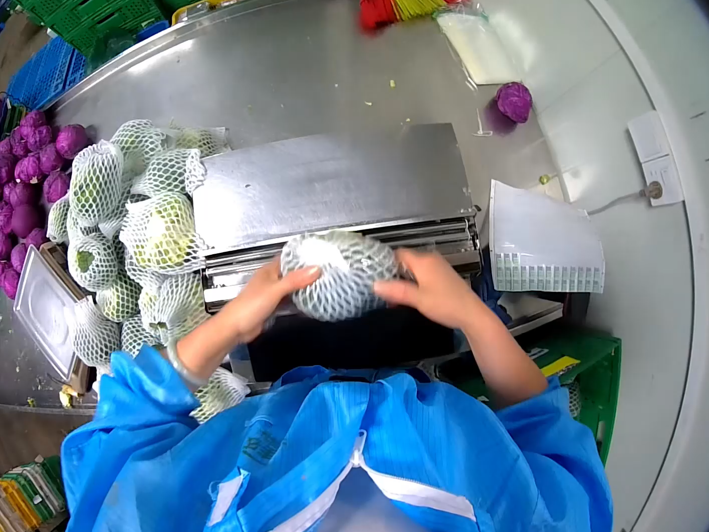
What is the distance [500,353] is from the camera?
0.326m

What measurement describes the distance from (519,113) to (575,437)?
2.364ft

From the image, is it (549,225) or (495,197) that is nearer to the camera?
(549,225)

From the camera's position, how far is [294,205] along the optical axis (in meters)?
0.494

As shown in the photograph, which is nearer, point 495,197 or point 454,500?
point 454,500

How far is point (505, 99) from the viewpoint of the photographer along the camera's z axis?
0.636 metres

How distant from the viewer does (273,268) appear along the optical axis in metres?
0.357

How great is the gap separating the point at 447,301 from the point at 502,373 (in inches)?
4.81

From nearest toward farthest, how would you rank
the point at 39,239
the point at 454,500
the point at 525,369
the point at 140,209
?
the point at 454,500 → the point at 525,369 → the point at 140,209 → the point at 39,239

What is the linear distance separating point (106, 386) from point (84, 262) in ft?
1.099

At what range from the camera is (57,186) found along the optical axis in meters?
0.538

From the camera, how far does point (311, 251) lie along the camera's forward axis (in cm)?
32.3

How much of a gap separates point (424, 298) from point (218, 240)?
0.353 meters

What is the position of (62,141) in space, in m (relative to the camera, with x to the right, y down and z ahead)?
(-0.787, -0.366, 0.507)

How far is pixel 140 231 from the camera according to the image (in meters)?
0.451

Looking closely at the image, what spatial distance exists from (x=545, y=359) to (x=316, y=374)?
52.3cm

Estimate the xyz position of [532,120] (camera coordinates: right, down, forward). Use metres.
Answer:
(0.534, -0.419, 0.714)

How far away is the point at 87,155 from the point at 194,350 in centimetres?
44.4

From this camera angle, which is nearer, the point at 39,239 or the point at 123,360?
the point at 123,360

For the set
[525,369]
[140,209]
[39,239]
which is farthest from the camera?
[39,239]

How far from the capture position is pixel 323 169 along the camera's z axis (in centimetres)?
50.0

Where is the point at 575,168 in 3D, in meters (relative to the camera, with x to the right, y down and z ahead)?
(0.634, -0.273, 0.669)

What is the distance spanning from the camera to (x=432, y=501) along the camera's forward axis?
0.151 metres
